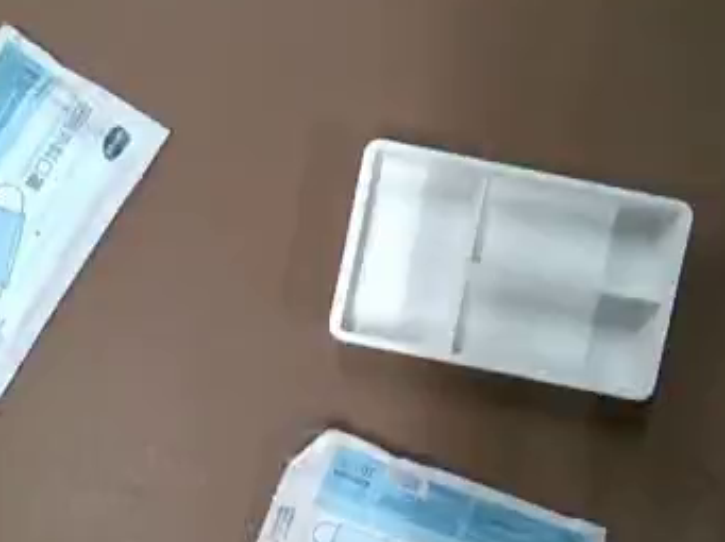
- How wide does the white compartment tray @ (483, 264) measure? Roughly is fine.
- About 6 in across.
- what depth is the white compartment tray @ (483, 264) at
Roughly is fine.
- Roughly 24 in.
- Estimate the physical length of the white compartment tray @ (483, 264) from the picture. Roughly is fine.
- Looks like 9 in.
